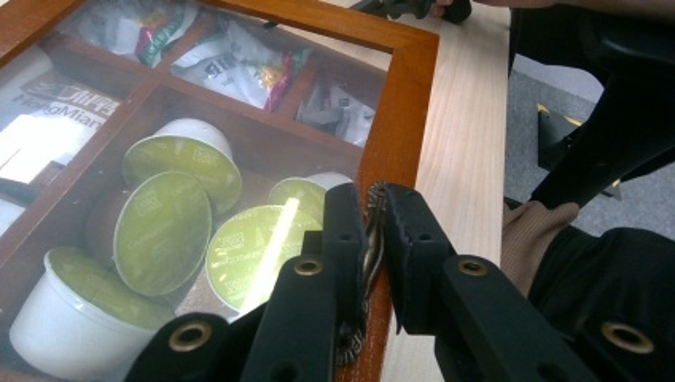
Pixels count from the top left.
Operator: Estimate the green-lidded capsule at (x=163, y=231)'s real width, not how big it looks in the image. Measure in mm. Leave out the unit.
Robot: 31
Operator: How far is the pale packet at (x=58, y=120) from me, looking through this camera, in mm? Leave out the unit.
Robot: 146
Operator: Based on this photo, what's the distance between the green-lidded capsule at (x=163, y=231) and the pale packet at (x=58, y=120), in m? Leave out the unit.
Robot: 0.078
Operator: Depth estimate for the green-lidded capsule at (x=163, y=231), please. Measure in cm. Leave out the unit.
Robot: 11.9
